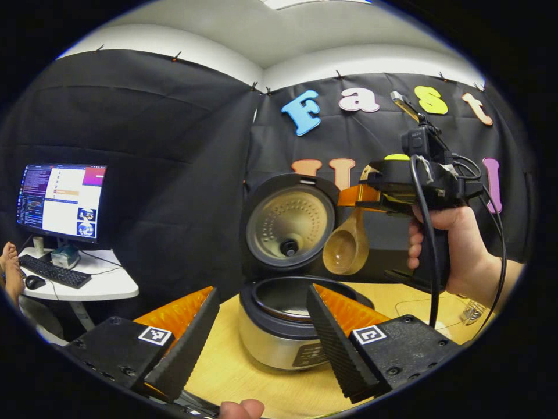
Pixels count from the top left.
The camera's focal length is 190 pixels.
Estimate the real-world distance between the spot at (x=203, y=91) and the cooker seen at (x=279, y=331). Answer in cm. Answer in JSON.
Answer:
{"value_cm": 118.3}
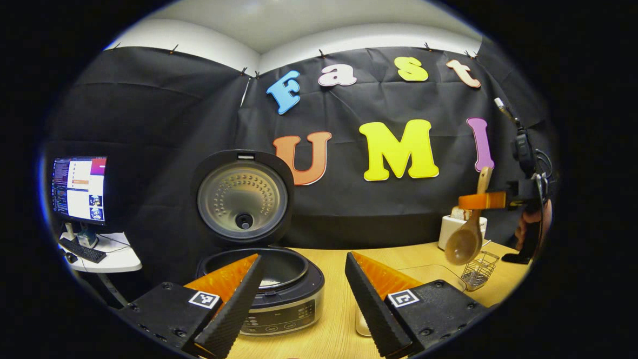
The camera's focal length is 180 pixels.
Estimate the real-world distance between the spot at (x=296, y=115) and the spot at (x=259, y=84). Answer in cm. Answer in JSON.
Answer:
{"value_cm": 50.8}
